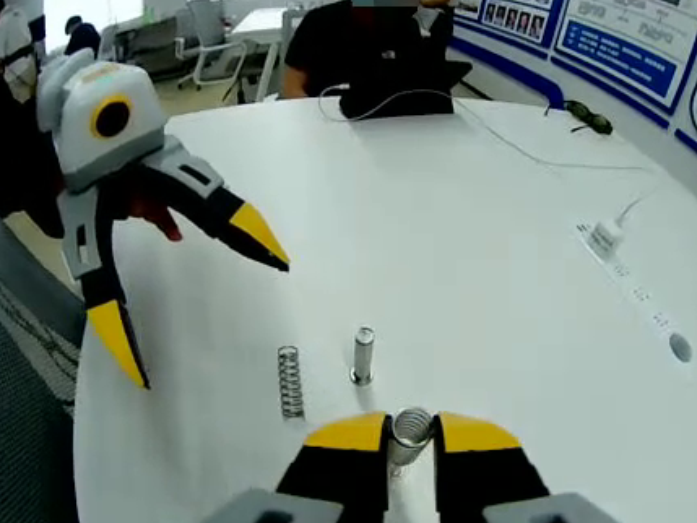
Order the person located at (x=376, y=39) and the point at (x=371, y=169) by distance to the camera: which is closest? Answer in JSON.
Answer:
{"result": "point at (x=371, y=169)"}
The point at (x=671, y=62) — depth (cm)? Answer in JSON.
Answer:
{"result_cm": 104.1}
distance camera the point at (x=134, y=166)
Use cm. Answer in JSON.
Answer:
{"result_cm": 19.0}
